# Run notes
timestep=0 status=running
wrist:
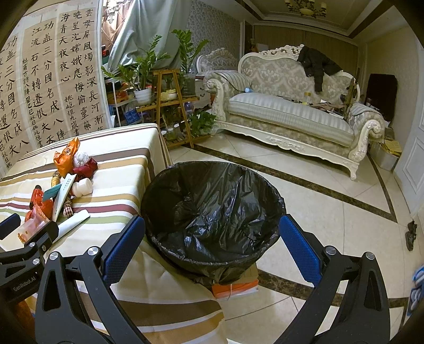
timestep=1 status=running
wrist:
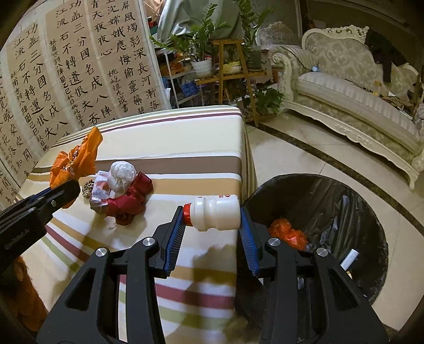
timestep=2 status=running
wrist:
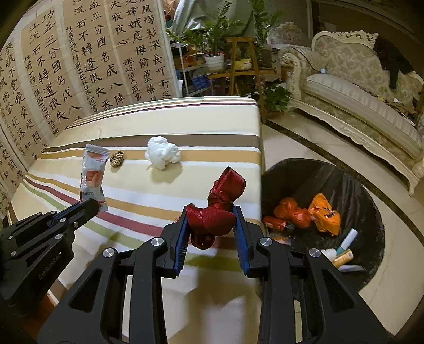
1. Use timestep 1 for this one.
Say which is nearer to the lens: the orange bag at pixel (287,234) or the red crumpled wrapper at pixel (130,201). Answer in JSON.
{"value": "red crumpled wrapper"}
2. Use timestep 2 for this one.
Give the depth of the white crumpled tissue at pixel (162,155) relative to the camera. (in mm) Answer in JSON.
{"value_mm": 197}
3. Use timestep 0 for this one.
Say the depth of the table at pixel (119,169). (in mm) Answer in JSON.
{"value_mm": 262}
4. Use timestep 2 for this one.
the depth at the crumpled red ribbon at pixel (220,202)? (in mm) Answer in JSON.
{"value_mm": 116}
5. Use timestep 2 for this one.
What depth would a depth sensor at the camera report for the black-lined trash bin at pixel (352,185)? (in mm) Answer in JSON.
{"value_mm": 243}
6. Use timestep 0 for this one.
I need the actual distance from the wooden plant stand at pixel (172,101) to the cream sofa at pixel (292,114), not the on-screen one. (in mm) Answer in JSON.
{"value_mm": 1014}
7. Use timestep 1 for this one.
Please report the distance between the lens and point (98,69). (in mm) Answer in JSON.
{"value_mm": 631}
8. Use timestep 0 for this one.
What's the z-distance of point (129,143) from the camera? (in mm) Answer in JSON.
{"value_mm": 346}
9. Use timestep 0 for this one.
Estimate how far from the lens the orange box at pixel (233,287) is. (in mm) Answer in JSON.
{"value_mm": 430}
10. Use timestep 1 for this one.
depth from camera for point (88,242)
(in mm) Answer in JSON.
{"value_mm": 142}
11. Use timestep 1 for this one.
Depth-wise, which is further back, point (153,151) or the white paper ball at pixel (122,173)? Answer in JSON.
{"value": "point (153,151)"}
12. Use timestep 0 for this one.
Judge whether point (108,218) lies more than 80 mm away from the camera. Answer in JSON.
{"value": true}
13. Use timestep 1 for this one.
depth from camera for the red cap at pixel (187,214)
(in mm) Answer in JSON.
{"value_mm": 111}
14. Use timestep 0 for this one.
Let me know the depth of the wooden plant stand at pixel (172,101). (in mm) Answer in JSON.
{"value_mm": 1239}
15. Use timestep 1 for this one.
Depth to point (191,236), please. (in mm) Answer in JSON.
{"value_mm": 141}
